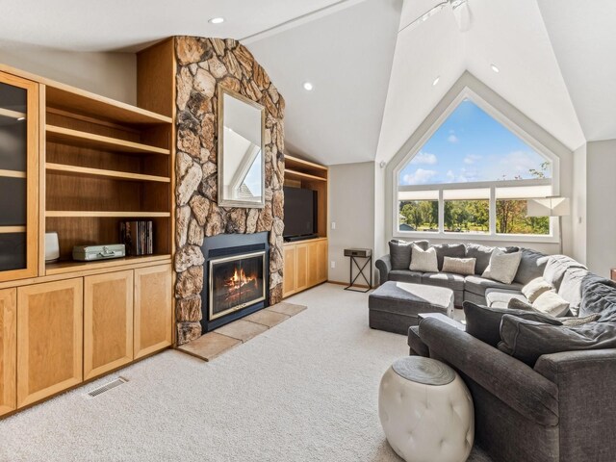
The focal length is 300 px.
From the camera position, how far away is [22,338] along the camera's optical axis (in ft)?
6.66

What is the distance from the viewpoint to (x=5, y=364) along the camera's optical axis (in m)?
1.96

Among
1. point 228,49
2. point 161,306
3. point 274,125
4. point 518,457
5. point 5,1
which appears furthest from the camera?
point 274,125

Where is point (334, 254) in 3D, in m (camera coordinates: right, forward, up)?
(0.52, 6.00, -0.47)

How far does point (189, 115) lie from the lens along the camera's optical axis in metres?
3.13

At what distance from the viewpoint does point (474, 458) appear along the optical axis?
5.55ft

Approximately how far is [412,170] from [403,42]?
8.98 feet

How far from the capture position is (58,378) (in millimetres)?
2229

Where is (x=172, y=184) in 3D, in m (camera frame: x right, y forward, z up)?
(-1.33, 2.99, 0.46)

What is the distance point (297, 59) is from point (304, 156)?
7.03 ft

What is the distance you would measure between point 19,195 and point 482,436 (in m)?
3.25

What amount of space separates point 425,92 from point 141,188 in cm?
441

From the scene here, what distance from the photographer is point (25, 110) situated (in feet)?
6.71

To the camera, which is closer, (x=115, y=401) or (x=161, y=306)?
(x=115, y=401)

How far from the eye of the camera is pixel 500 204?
5.32 m

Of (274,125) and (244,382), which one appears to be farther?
(274,125)

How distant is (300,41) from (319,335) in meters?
3.48

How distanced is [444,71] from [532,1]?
1804 millimetres

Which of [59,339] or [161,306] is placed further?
[161,306]

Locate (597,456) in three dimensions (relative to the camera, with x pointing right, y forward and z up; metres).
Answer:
(1.29, 1.35, -1.01)

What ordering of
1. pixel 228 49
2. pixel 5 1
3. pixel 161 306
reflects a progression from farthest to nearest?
pixel 228 49 > pixel 161 306 > pixel 5 1

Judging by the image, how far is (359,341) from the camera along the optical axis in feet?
10.8

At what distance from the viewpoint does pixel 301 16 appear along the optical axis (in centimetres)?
312
